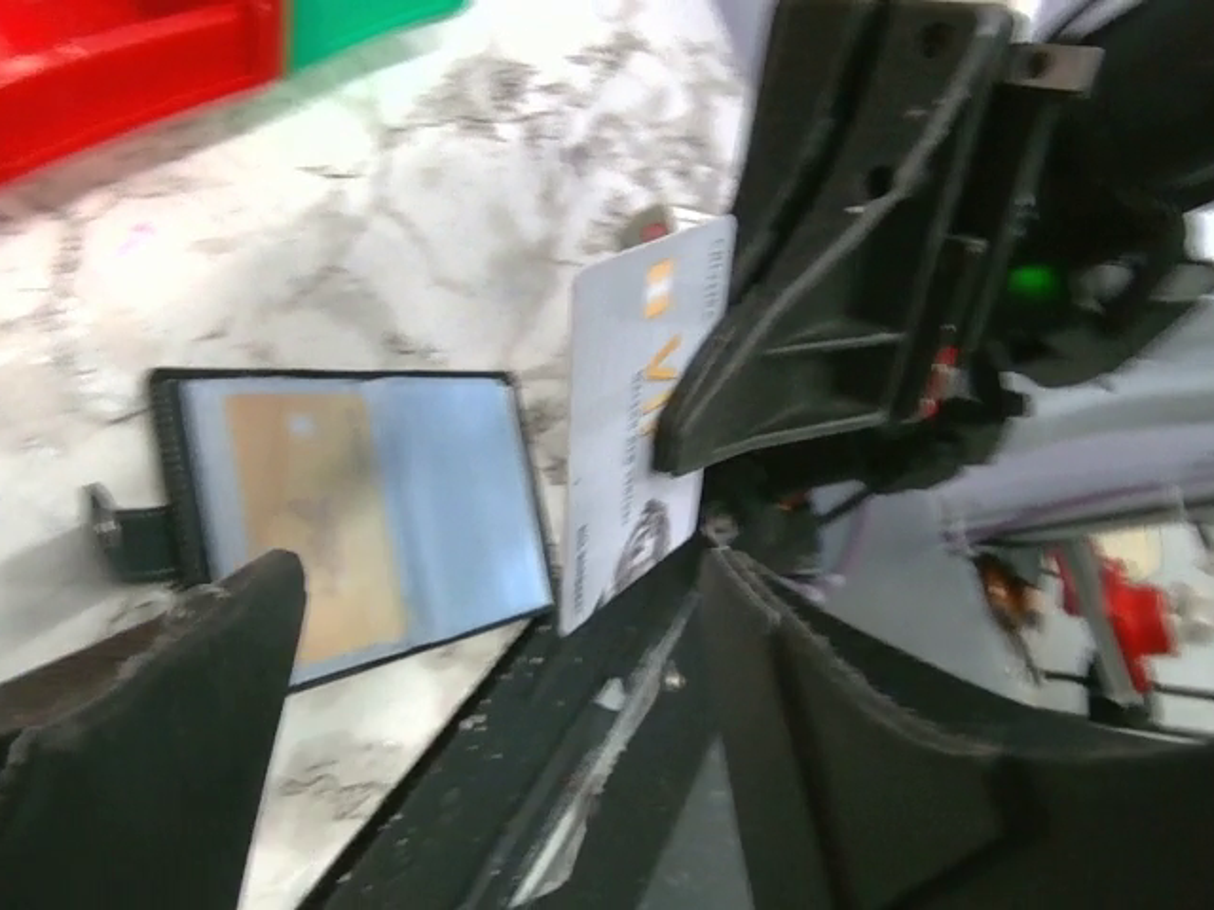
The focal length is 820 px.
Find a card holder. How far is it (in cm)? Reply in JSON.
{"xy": [355, 469], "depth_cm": 27.9}
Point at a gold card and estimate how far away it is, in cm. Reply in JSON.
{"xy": [298, 435], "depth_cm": 26.6}
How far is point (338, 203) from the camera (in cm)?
31.2
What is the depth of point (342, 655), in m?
0.26
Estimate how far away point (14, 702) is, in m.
0.08
